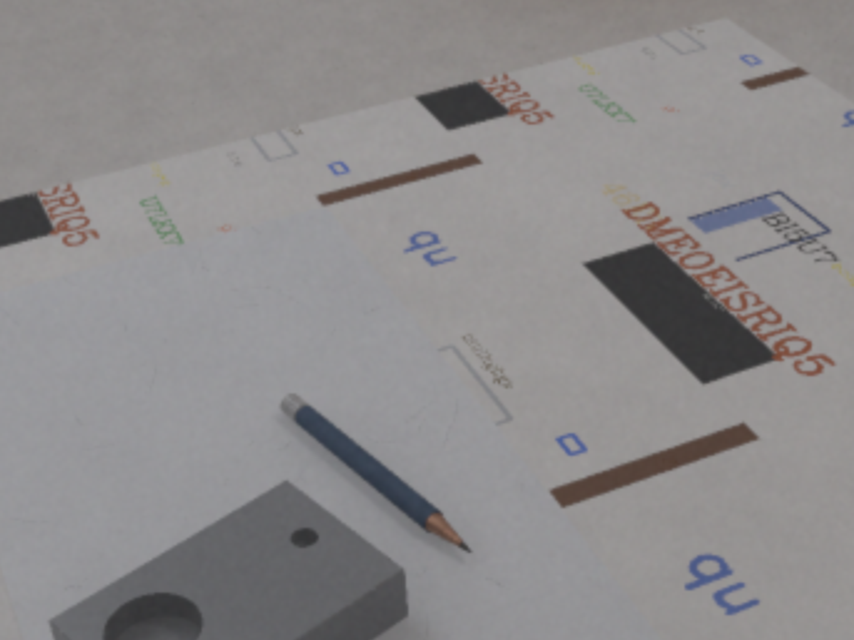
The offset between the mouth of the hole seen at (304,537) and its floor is 0.6 centimeters.
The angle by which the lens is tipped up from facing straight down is 55 deg.
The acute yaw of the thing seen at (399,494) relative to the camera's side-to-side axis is 52 deg.
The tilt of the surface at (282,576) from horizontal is 0 deg.
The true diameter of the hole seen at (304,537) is 1.0 centimeters.
